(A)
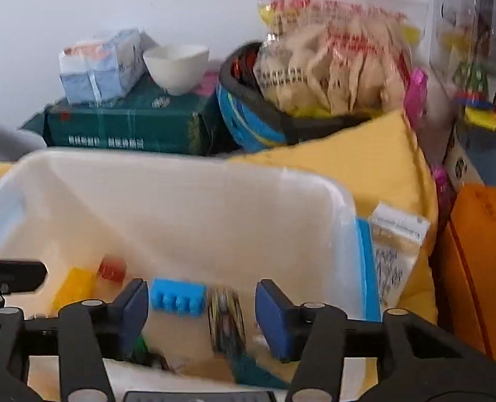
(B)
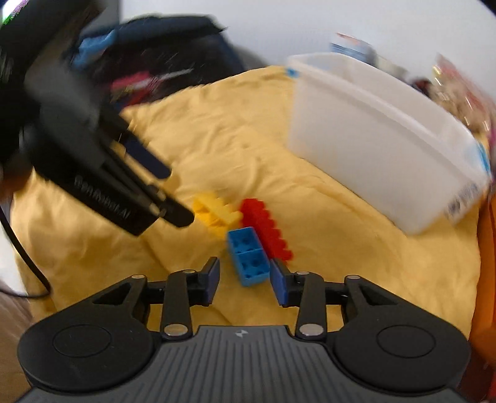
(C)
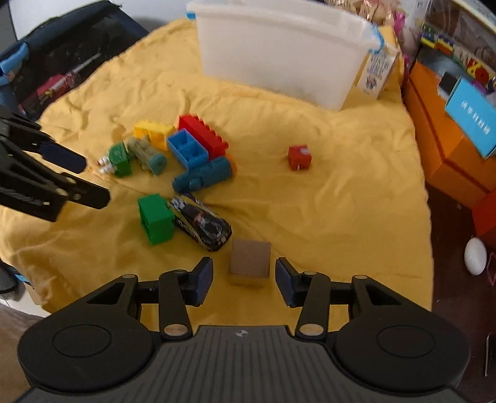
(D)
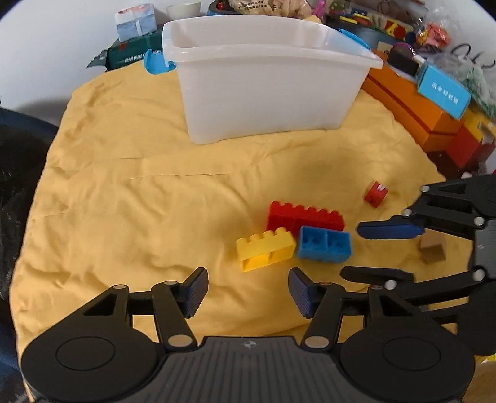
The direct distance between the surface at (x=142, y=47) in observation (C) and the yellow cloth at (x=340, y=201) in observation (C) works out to 50.5 centimeters.
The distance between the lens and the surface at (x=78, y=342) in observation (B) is 4.2 centimeters.
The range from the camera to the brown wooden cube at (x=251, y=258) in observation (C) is 16.7 centimeters.
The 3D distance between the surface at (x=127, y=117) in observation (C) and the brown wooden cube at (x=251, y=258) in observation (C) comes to 26.2 centimeters.
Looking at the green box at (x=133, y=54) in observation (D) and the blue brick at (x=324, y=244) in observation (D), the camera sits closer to the blue brick.
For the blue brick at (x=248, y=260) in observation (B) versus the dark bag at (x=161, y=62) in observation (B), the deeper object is the dark bag.
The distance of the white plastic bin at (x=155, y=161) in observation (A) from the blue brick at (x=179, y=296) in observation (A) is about 12.0 centimeters.
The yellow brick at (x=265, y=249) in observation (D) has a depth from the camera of 19.3 centimeters.
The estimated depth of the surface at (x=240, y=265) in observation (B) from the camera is 18.6 centimeters.
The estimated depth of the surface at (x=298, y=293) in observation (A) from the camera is 32.8 centimeters.
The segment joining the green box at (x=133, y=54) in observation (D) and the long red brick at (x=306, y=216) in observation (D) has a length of 55.6 centimeters.
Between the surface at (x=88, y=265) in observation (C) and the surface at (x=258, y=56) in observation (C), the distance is 33.1 centimeters.
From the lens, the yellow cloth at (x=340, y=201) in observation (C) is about 22.5 centimeters away.
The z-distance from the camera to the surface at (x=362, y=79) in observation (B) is 31.1 centimeters.
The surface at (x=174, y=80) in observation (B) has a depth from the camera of 79.6 centimeters.
